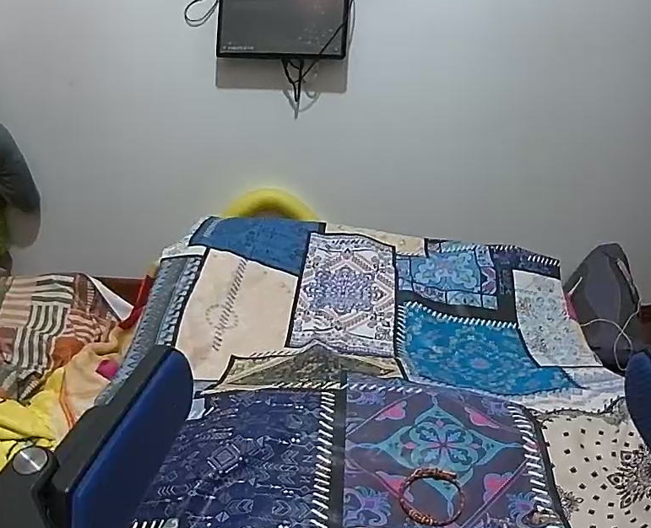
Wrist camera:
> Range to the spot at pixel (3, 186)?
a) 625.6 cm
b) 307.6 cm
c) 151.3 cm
c)
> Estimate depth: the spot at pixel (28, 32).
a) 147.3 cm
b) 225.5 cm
a)
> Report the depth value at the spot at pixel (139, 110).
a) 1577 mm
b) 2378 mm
a)
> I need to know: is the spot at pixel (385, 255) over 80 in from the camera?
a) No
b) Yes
a)
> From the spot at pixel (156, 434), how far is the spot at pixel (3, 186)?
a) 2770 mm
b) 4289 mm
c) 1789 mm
c)
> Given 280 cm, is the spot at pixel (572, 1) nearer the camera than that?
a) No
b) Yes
b)
